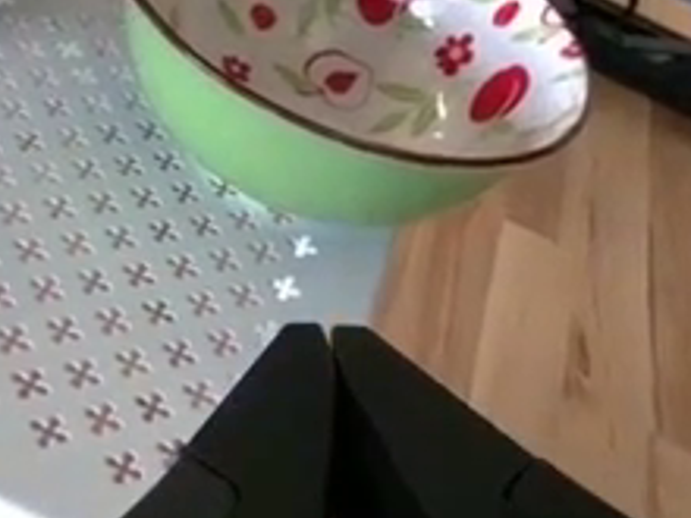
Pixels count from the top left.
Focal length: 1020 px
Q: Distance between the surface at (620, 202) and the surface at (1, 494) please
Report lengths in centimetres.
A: 49.3 cm
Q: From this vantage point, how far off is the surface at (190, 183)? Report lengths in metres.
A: 0.263 m
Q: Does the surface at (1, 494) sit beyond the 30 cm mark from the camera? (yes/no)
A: No
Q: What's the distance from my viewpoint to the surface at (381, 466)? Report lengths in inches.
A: 3.2 in
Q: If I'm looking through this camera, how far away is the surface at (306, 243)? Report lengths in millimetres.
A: 263 mm
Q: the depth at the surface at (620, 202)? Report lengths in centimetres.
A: 61.8 cm
